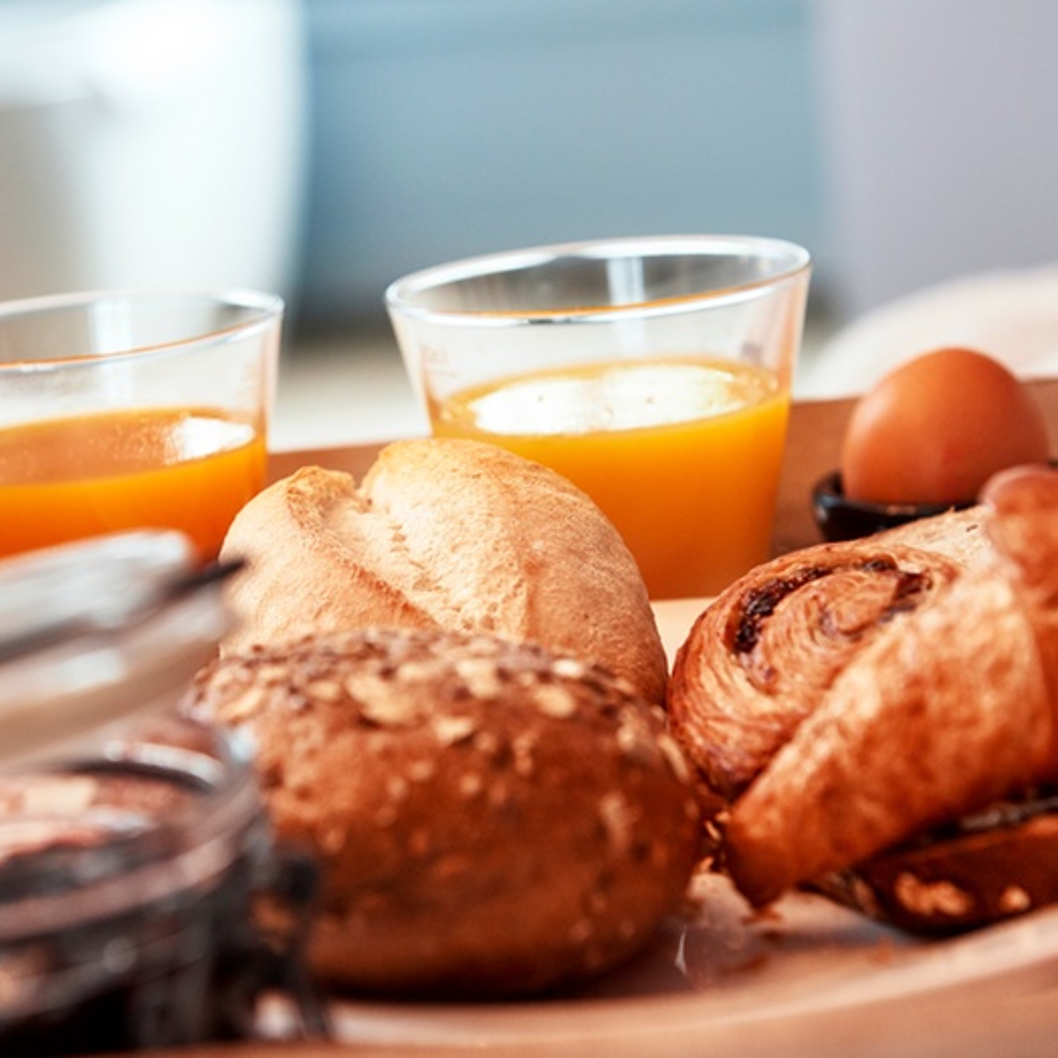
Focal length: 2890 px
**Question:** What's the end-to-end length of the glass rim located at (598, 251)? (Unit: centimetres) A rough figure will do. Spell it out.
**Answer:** Ten centimetres

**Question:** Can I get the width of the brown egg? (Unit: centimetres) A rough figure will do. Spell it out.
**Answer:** Four centimetres

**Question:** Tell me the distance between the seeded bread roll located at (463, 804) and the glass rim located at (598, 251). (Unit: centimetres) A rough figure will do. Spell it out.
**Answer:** Twenty-three centimetres

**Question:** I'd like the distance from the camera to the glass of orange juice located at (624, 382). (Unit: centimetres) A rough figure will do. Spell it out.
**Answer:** Sixty-two centimetres

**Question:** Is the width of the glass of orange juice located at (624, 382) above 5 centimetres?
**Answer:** Yep

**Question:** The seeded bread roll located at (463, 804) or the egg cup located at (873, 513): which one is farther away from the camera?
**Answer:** The egg cup

